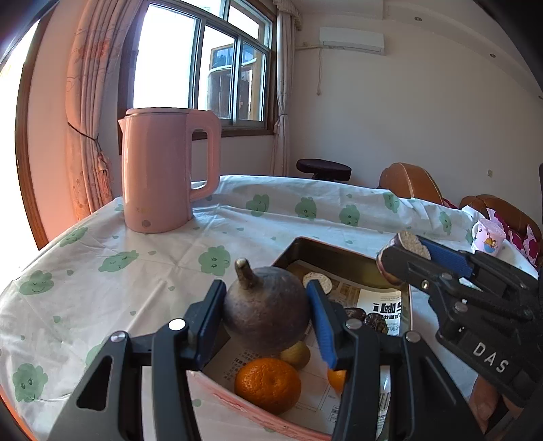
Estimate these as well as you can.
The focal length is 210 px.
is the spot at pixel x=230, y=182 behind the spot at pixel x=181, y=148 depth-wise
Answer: Yes.
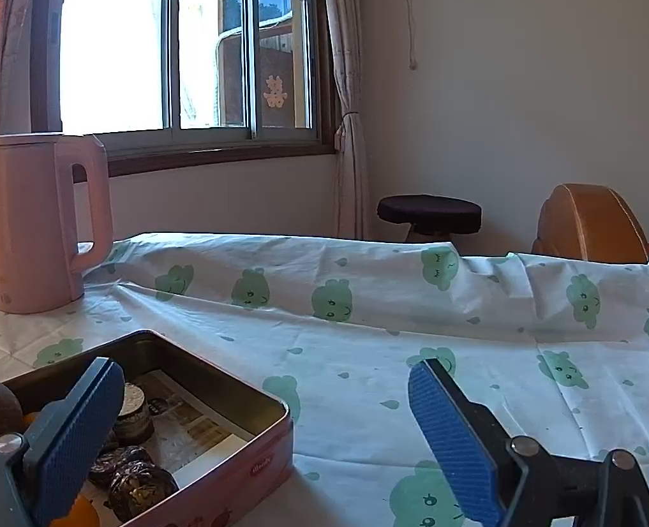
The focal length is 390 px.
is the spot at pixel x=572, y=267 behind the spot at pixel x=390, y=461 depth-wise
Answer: Yes.
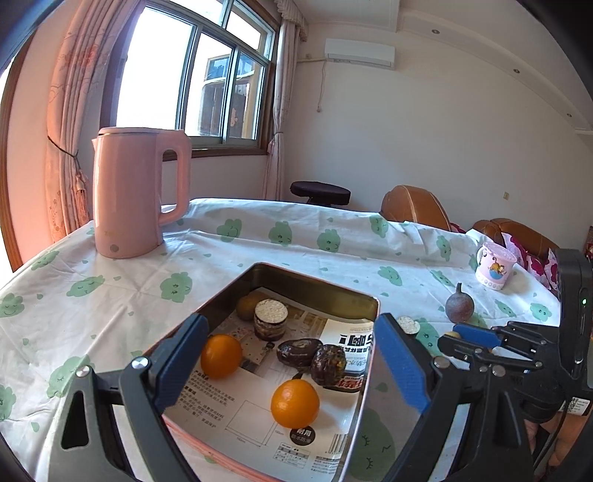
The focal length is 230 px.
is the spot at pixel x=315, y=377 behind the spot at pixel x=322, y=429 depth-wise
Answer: Yes.
